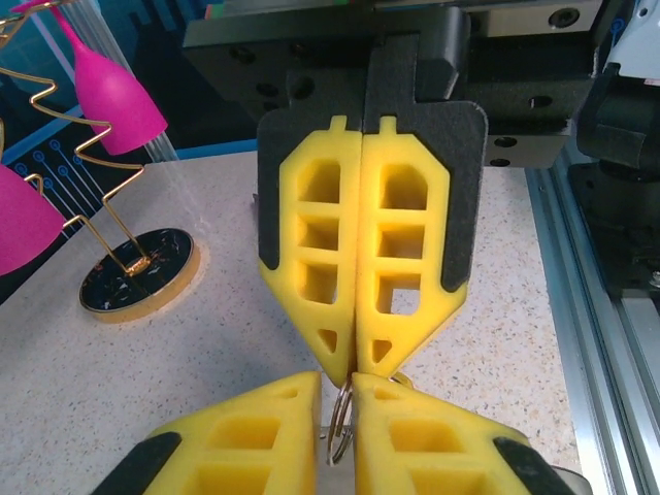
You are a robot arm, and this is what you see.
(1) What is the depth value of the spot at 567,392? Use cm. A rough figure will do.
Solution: 29 cm.
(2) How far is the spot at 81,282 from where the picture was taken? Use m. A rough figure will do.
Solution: 0.56 m.
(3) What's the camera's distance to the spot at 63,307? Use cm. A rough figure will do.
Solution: 53 cm.
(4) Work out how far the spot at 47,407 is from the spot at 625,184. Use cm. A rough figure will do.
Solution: 59 cm.
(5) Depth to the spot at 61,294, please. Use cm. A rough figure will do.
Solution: 55 cm.
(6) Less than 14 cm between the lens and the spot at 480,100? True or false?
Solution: True.
